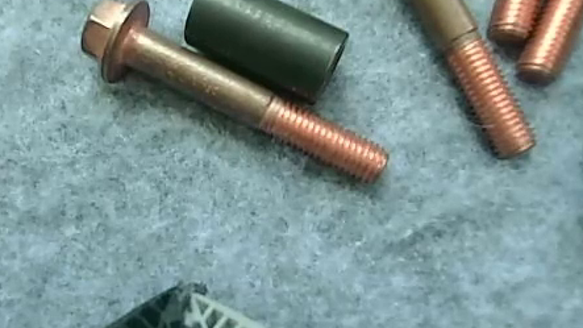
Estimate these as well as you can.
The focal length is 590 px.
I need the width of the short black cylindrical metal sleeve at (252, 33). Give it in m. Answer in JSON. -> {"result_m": 0.018}
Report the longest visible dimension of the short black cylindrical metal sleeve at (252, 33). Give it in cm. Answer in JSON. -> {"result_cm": 3.5}
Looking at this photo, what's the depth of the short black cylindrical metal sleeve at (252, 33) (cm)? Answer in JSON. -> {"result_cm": 13.2}
